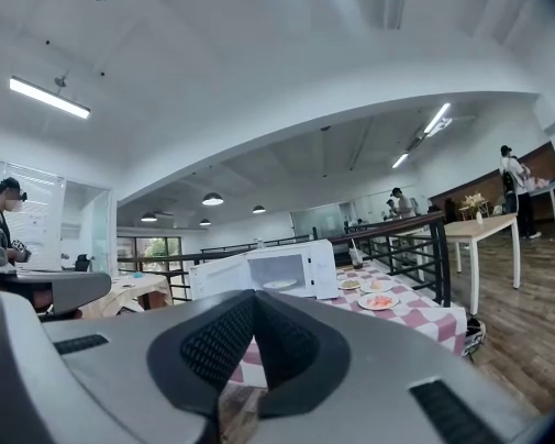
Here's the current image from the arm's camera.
The camera sees point [114, 148] at a depth of two hundred thirteen centimetres.
The range from the camera to point [334, 145] is three hundred forty-five centimetres.
Of the microwave at [270, 268] and point [297, 73], the one in front from the camera's view is the microwave at [270, 268].
The real-world distance between the microwave at [270, 268] and point [297, 73] is approximately two hundred five centimetres.
From the viewpoint, point [148, 241] is farther than point [258, 326] by approximately four hundred forty-nine centimetres.
Point [351, 130] lies at roughly two hundred ninety-seven centimetres from the camera.
Seen from the camera, point [163, 104] lies at a depth of one hundred eighty-five centimetres.
